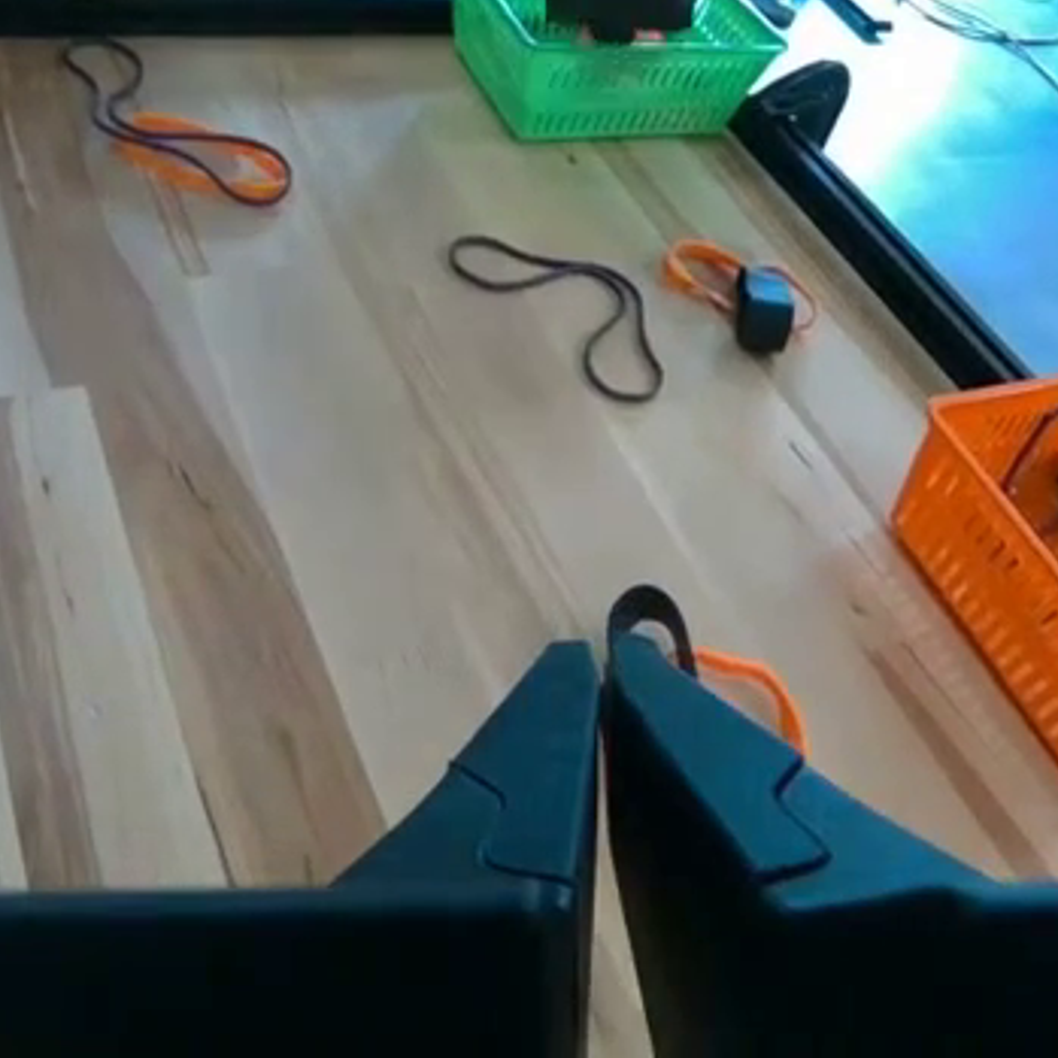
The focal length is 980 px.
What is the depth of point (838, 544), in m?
0.371
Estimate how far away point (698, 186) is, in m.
0.502
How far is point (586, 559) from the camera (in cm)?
33.9
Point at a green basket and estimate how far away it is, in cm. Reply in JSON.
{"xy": [574, 89], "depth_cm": 46.9}
